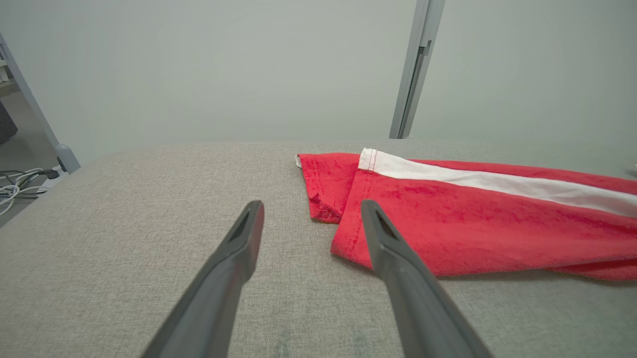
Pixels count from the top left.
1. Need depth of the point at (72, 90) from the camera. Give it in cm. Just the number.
59.9
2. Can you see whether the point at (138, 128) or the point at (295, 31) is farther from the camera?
point at (138, 128)
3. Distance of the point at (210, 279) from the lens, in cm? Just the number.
6.7
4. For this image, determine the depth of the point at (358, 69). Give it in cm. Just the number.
63.3
